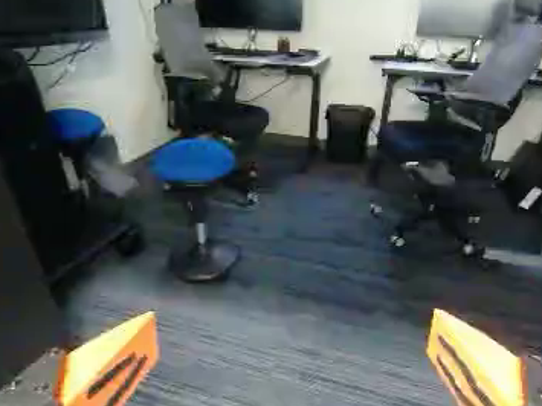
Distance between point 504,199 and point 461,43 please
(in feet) 3.7 ft
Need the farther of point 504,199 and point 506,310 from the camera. point 504,199
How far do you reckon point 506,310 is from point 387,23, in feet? 7.1 ft
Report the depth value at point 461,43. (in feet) 8.5 ft
